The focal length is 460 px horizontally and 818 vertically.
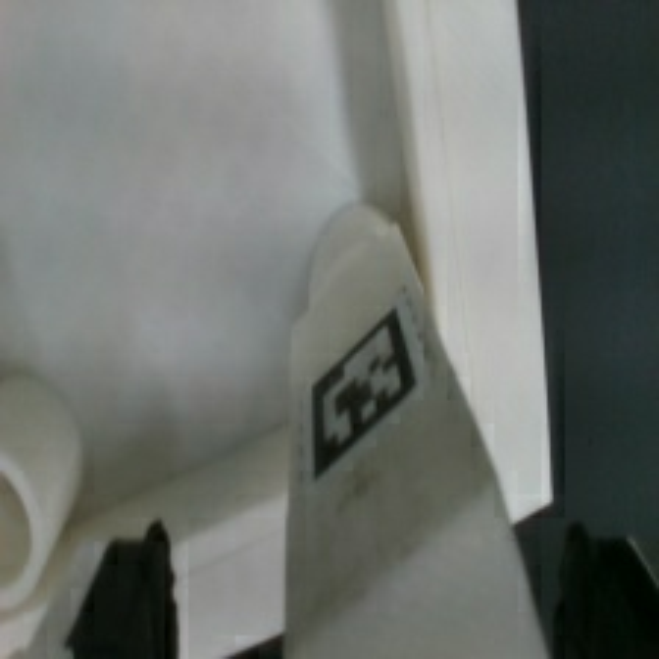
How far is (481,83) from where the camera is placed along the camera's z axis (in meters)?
0.115

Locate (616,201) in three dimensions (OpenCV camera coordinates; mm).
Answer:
(92, -23, 152)

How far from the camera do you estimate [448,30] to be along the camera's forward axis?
11.2 centimetres

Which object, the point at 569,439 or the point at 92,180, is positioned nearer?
the point at 92,180

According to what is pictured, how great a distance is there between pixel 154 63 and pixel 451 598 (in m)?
0.119

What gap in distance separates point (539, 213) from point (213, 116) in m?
0.105

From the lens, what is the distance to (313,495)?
7.8 centimetres

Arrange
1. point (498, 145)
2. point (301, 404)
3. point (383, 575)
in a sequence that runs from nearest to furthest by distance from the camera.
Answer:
point (383, 575) < point (301, 404) < point (498, 145)

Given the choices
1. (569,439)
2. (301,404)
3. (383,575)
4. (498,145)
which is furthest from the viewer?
(569,439)

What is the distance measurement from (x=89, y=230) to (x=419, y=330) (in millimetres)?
109

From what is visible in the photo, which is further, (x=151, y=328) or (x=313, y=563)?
(x=151, y=328)

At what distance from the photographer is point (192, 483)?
6.16 inches

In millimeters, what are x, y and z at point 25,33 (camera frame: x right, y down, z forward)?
(-88, -47, 133)

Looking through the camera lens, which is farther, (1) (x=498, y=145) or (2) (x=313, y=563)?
(1) (x=498, y=145)

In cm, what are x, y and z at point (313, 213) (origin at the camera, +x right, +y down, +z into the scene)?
(-0.7, -2.0, 14.6)

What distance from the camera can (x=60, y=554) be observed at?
154 millimetres

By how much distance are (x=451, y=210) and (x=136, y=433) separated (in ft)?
0.365

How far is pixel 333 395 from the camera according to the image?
0.303 ft

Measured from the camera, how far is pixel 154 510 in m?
0.154

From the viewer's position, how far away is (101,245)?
146mm

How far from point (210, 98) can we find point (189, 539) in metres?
0.074

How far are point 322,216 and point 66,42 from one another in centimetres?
7.9

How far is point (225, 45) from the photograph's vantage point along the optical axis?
13.6 centimetres
